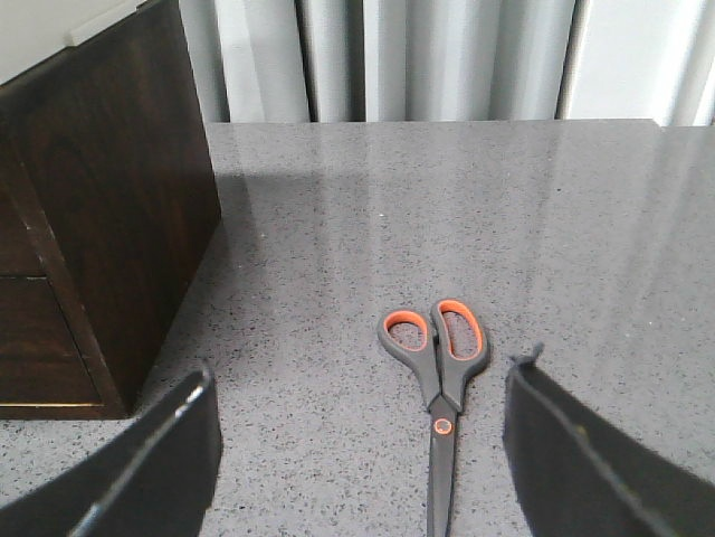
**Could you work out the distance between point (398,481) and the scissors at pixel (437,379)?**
About 7.2 centimetres

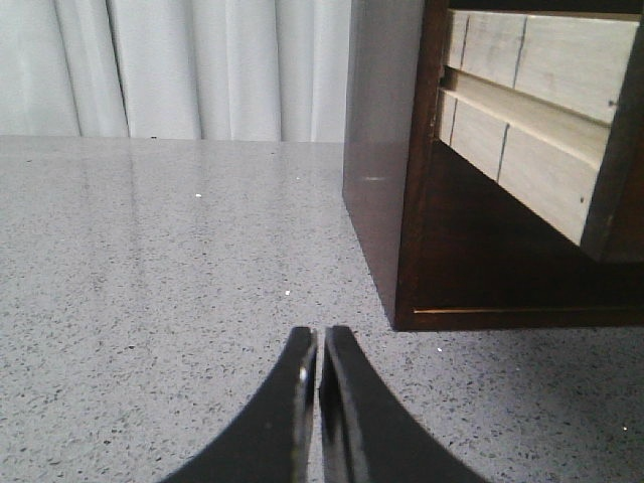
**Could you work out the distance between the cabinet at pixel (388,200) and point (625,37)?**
About 18.1 centimetres

